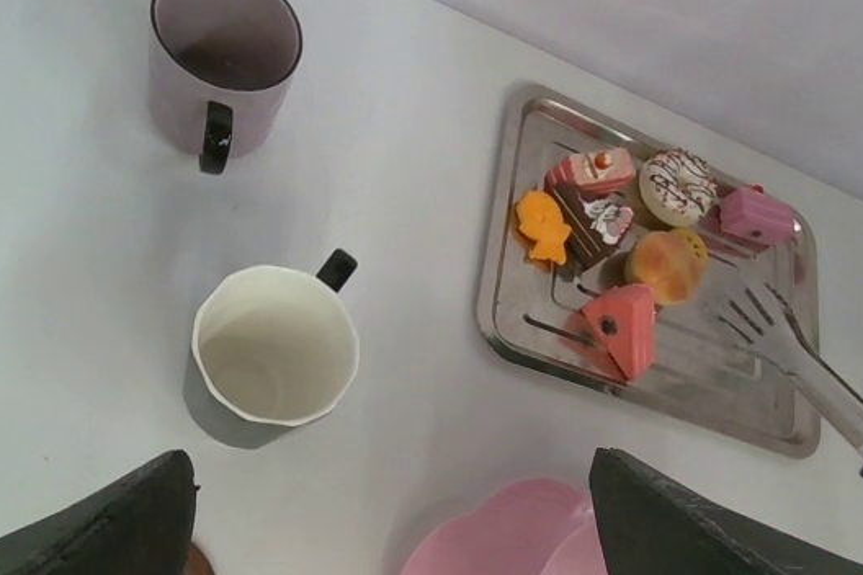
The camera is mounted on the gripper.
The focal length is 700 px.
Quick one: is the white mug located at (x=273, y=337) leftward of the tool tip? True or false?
true
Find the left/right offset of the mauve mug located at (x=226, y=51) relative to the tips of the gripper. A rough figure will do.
12 cm to the left
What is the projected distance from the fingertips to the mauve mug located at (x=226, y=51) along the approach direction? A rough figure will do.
40 cm
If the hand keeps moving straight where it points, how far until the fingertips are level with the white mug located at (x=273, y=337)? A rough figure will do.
21 cm
